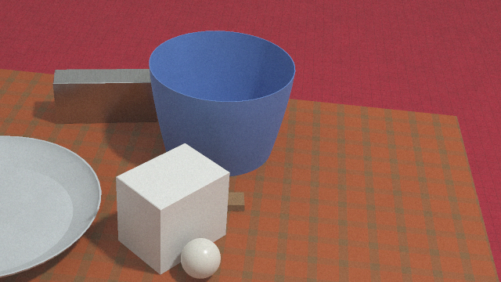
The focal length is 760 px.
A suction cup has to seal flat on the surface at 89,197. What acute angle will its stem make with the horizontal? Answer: 53 deg
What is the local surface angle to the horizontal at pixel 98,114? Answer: 90 deg
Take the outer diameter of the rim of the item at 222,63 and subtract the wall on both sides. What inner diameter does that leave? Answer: 7.2 inches
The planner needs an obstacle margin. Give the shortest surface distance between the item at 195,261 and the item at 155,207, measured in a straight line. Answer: 0.2 inches
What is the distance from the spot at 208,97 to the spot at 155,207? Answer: 13.1 inches
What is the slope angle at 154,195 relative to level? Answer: 0 deg
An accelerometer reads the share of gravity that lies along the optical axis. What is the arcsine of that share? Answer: 34 deg
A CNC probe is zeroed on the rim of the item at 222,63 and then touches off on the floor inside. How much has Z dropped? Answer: 4.7 inches
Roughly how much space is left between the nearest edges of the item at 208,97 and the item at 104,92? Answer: 0.6 inches
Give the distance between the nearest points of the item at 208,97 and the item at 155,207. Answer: 1.9 inches
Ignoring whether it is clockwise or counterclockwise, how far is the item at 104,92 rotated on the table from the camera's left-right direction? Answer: 8 deg
